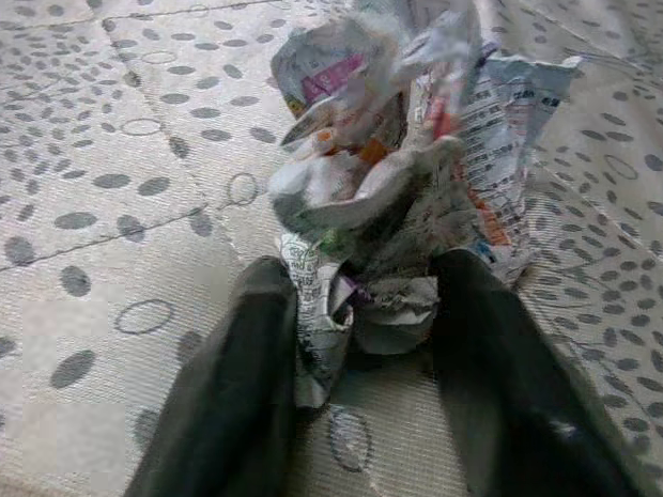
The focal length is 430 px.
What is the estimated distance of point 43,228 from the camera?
9.6cm

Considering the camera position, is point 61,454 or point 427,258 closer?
point 61,454

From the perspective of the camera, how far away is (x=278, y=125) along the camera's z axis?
0.126m

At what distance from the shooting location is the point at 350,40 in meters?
0.089

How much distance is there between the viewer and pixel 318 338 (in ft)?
0.273

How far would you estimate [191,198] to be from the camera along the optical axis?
0.346 ft

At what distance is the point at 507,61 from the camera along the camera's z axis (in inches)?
4.20

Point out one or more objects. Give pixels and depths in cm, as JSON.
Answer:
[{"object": "crumpled wrapper", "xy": [400, 175], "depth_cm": 7.8}]

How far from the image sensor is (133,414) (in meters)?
0.074

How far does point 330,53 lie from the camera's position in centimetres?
9.2

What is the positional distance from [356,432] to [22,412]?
0.186 feet

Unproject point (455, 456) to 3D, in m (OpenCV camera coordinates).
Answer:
(0.022, 0.038, 0.079)

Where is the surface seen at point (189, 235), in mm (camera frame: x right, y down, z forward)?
(-32, -3, 98)

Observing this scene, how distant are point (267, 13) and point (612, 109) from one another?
5.18 inches

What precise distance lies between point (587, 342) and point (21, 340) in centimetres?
11.3

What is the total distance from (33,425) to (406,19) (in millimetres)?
101

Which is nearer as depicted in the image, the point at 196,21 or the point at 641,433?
the point at 641,433

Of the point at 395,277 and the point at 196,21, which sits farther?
the point at 196,21
